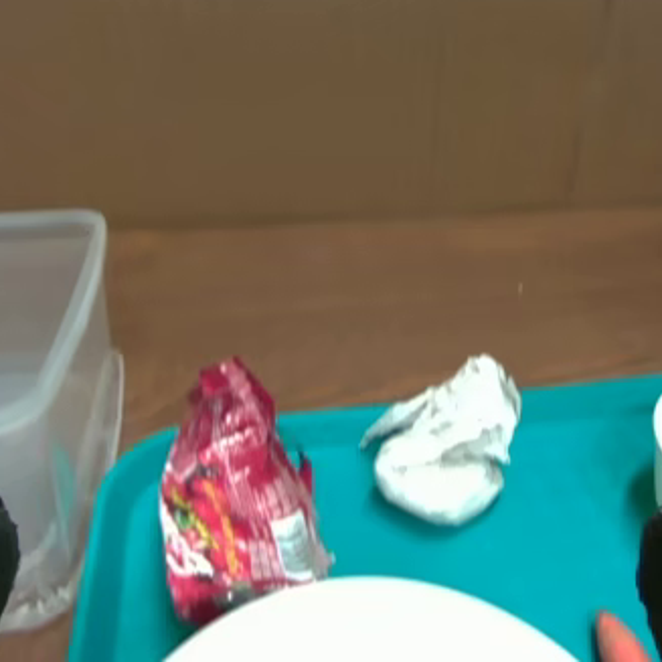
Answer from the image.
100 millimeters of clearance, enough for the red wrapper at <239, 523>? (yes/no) yes
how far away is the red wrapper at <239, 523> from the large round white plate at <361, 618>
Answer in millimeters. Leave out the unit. 64
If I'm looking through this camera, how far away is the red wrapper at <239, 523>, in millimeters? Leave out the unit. 277
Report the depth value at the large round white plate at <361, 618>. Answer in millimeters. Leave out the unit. 244
